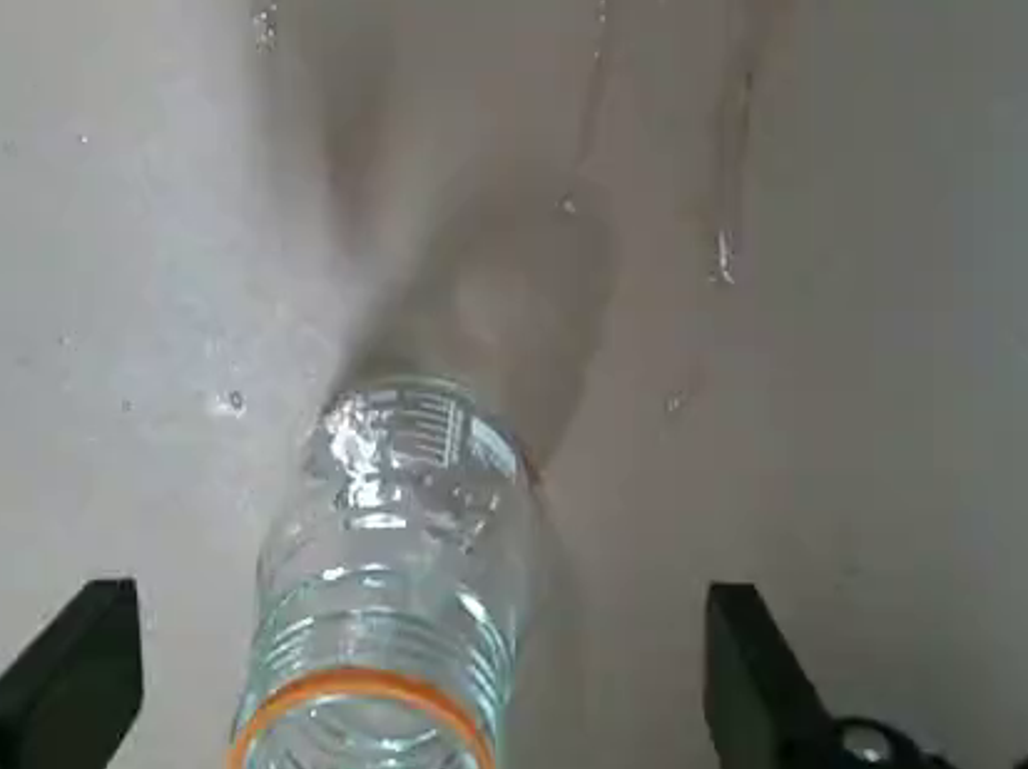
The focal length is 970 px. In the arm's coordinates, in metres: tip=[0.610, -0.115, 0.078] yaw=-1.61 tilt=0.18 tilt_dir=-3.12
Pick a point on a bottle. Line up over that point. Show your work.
Bottle: pixel (389, 670)
Where the gripper would land: (446, 402)
Gap right in the image: about -0.006 m
Gap up in the image: about -0.007 m
Image right, in the arm's axes = (cos(yaw), sin(yaw)) = (cos(-1.61), sin(-1.61)) = (-0.039, -0.999)
Image up, in the arm's axes = (-sin(yaw), cos(yaw)) = (0.999, -0.039)
Move = gap right * image right + gap up * image up = -0.006 * (-0.039, -0.999) + (-0.007) * (0.999, -0.039) = (-0.007, 0.006) m
Goal = tip + move = (0.610, -0.115) + (-0.007, 0.006) = (0.603, -0.109) m
Distance to move = sqrt((-0.007)^2 + 0.006^2) = 0.009 m
Lined up before moving (within 0.02 m)? 0.009 < 0.02, so yes
